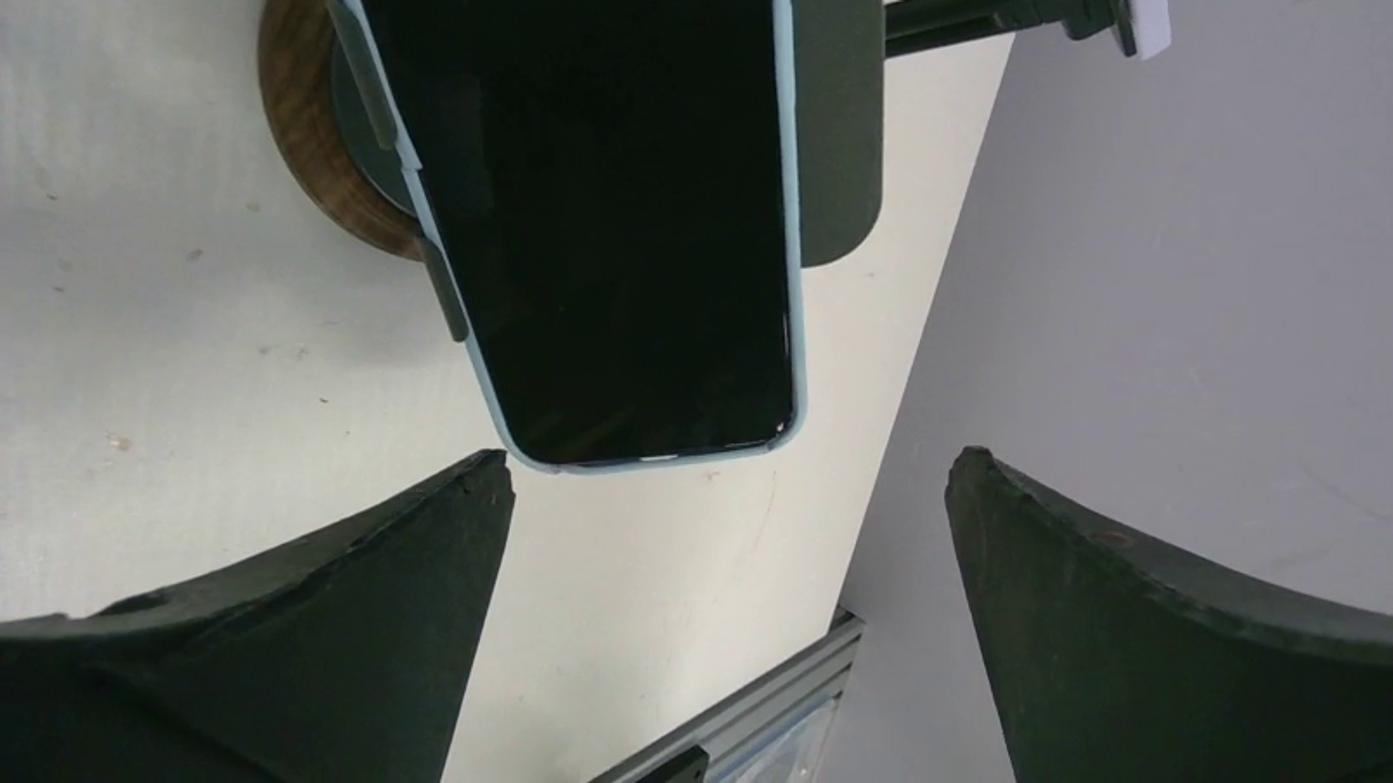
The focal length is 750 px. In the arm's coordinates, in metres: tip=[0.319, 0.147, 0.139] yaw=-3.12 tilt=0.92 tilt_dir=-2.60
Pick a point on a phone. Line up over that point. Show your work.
Phone: pixel (589, 68)
Spot straight below the gripper: (584, 392)
Error right in the image ≈ 0.001 m
Error up in the image ≈ 0.072 m
Image right, in the arm's axes = (cos(yaw), sin(yaw)) = (cos(-3.12), sin(-3.12)) = (-1.000, -0.022)
Image up, in the arm's axes = (-sin(yaw), cos(yaw)) = (0.022, -1.000)
Move = error right · image right + error up · image up = 0.001 · (-1.000, -0.022) + 0.072 · (0.022, -1.000) = (0.001, -0.072) m
Target = tip + move = (0.319, 0.147) + (0.001, -0.072) = (0.320, 0.075) m
Distance to move = √(0.001² + (-0.072)²) = 0.072 m
Lined up before the move (within 0.02 m)? 0.072 ≥ 0.02, so no
